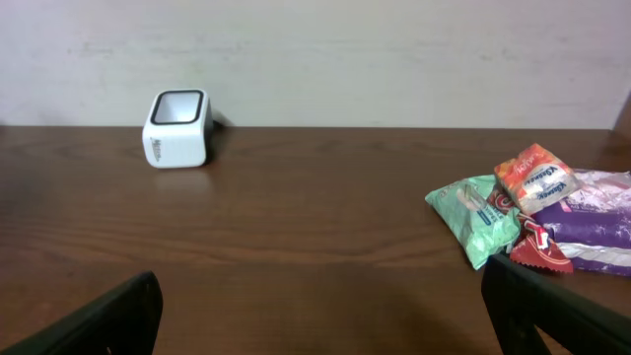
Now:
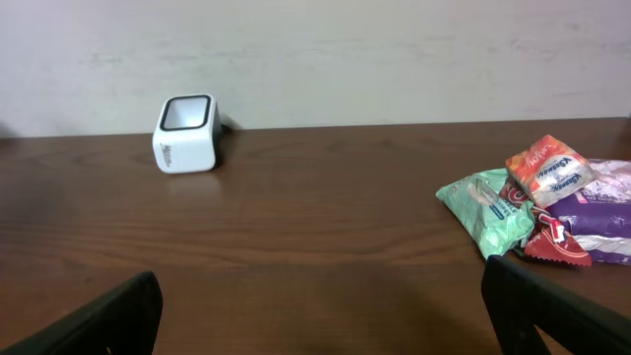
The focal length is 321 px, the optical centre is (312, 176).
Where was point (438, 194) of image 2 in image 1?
[427, 198]
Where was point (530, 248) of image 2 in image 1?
[515, 254]
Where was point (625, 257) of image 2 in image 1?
[605, 265]
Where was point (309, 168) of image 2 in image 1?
[300, 167]
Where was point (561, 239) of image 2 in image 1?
[545, 246]
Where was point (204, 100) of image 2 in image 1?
[197, 95]
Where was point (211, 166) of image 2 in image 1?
[201, 162]
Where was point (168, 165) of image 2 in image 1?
[157, 159]
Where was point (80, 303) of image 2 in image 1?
[61, 297]
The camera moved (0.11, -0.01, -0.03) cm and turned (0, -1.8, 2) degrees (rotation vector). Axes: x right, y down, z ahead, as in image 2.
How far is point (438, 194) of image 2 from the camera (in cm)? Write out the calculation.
Same point in image 1: (427, 198)
Lens distortion: small
Without the rotation = (427, 198) rotated by (0, 1.8, -2) degrees = (439, 194)
Disparity in x = 439 - 438 = 1 px, too small to triangulate
Depth ≈ 39.9 cm
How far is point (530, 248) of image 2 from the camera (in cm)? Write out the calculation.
Same point in image 1: (515, 254)
Lens distortion: small
Without the rotation = (515, 254) rotated by (0, 1.8, -2) degrees = (532, 248)
Disparity in x = 532 - 530 = 2 px, too small to triangulate
Depth ≈ 28.7 cm
